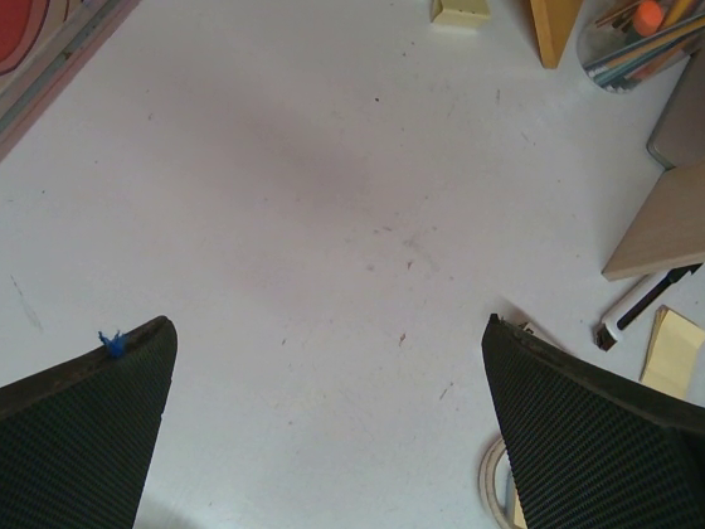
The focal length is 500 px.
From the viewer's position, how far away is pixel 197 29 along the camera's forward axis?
1.337ft

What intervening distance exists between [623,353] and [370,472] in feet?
0.876

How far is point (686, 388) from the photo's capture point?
18.89 inches

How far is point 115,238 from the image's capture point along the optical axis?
355mm

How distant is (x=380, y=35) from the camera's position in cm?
46.0

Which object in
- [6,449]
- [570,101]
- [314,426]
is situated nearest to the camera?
[6,449]

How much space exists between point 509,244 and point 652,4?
0.252 meters

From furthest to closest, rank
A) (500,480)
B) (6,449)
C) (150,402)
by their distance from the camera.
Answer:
(500,480)
(150,402)
(6,449)

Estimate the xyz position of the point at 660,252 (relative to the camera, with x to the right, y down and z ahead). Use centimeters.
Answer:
(26.2, -1.0, 42.8)

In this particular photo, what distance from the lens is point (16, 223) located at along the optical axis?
338 millimetres

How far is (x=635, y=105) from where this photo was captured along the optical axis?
0.537m

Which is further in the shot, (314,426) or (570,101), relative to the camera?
(570,101)

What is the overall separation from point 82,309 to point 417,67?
13.90 inches

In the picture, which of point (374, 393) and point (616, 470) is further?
point (374, 393)

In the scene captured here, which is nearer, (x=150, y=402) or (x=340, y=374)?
(x=150, y=402)

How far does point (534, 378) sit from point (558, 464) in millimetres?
19

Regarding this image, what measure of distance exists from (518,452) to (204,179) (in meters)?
0.324

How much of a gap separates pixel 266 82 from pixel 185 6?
92 mm

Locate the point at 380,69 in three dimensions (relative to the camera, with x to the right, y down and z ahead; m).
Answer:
(0.026, -0.177, 0.452)

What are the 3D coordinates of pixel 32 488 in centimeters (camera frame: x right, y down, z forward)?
(-5.2, 3.6, 7.8)

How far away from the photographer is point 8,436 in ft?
0.236

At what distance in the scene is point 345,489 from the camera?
1.207 feet

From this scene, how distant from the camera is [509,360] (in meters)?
0.131
